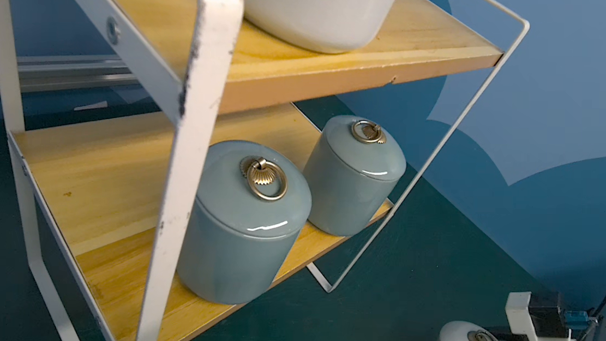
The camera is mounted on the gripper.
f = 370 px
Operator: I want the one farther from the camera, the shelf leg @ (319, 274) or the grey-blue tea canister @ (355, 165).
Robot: the shelf leg
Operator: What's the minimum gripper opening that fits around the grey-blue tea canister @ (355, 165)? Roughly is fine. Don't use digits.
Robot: seven centimetres
